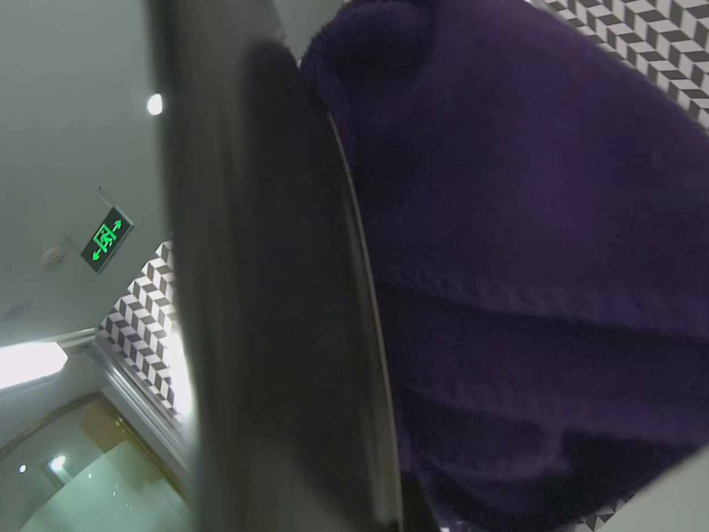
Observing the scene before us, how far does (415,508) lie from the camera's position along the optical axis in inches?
3.16

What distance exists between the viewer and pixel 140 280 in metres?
0.749

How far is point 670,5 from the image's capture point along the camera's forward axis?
1.664ft

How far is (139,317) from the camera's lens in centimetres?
75.4

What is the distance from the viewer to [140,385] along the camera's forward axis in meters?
0.756

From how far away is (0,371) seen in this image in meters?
0.548

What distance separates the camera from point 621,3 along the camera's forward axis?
551 millimetres

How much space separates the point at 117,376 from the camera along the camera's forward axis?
0.742m

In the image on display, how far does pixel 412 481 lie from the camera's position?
87 mm
